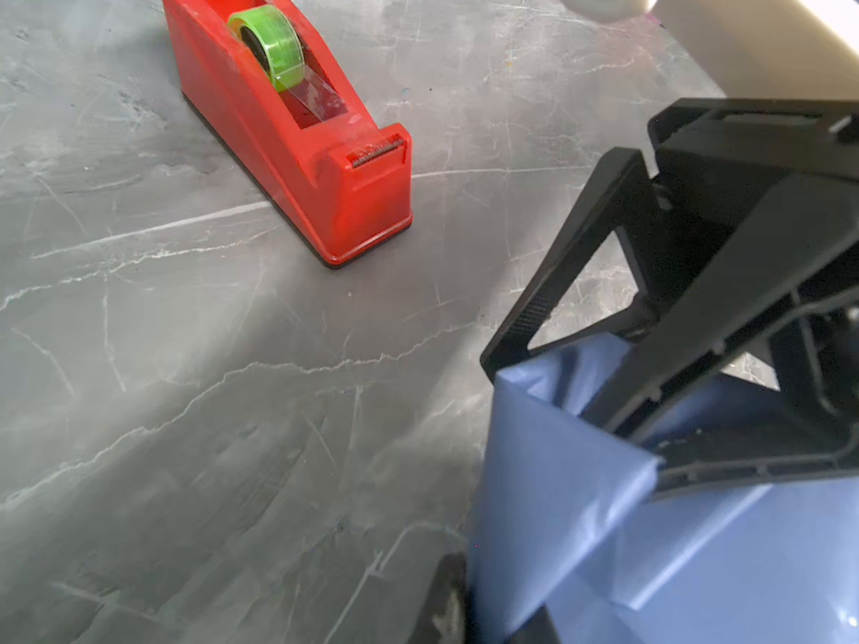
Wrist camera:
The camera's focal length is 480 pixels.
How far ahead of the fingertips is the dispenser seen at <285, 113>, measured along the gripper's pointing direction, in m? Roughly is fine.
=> 0.20m or so.
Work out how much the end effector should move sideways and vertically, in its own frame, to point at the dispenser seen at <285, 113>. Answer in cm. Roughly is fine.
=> Go 10cm left and 6cm up.
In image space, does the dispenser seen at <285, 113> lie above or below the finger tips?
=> In the 2D image, the dispenser seen at <285, 113> is above the finger tips.
